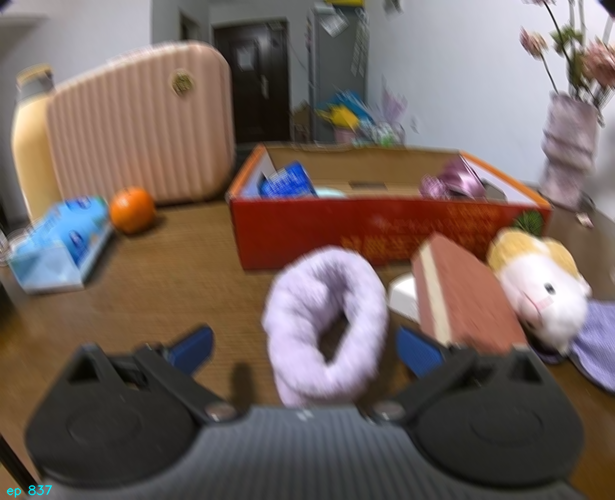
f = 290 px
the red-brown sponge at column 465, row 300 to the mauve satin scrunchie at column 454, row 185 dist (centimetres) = 17.8
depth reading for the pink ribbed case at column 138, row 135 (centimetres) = 32.0
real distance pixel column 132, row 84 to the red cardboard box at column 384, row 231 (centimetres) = 36.6
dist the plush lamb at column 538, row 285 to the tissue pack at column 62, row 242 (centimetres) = 39.2
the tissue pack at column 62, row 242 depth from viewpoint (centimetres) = 20.4
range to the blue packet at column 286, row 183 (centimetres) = 28.1
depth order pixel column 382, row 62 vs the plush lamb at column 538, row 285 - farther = pixel column 382, row 62
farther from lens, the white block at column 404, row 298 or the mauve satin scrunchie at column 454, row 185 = mauve satin scrunchie
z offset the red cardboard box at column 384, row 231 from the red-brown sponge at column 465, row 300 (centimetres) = 9.4
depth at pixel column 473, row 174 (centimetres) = 25.8
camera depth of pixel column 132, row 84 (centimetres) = 28.0
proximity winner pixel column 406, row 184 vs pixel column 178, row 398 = pixel column 178, row 398
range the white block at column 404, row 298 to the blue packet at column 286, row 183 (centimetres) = 16.0
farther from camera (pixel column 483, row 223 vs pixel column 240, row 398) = pixel column 483, row 223
